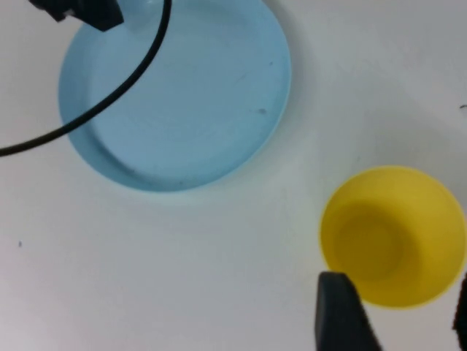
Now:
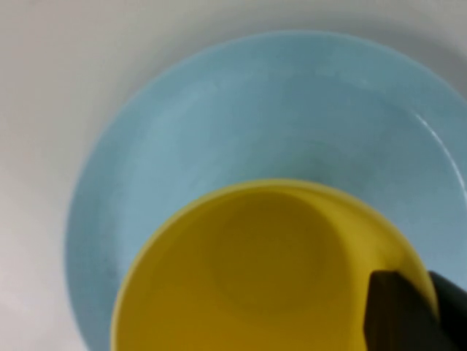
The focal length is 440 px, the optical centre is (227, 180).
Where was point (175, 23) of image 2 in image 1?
[175, 34]
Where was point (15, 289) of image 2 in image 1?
[71, 183]
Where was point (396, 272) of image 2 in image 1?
on the gripper
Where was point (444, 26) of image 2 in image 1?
[311, 24]
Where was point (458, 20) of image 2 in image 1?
[318, 21]
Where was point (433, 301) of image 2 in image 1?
on the gripper
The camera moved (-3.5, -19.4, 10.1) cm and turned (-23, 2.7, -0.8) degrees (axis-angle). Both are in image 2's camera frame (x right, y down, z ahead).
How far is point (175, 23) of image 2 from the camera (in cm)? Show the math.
Match in image 1: (175, 34)
Lens distortion: small
With the camera's turn undone = (175, 34) rotated by (23, -2.7, 0.8) degrees = (141, -211)
Parallax in y = -211 − 23 = -234 px
Pixels from centre = -211 − 180 = -391 px
Depth = (focal length × move down − pixels from centre × move ahead) ÷ parallax = (440 × (-19.4) − (-391) × 10.1) ÷ (-234) = (-8536 − (-3949.1)) ÷ (-234) = -4586.9 ÷ (-234) = 19.6 cm
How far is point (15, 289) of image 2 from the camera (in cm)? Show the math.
Match in image 1: (71, 183)
Lens distortion: small
With the camera's turn undone = (71, 183) rotated by (23, -2.7, 0.8) degrees = (34, -8)
Parallax in y = -8 − 289 = -297 px
Pixels from centre = -8 − 180 = -188 px
Depth = (focal length × move down − pixels from centre × move ahead) ÷ parallax = (440 × (-19.4) − (-188) × 10.1) ÷ (-297) = (-8536 − (-1898.8)) ÷ (-297) = -6637.2 ÷ (-297) = 22.3 cm
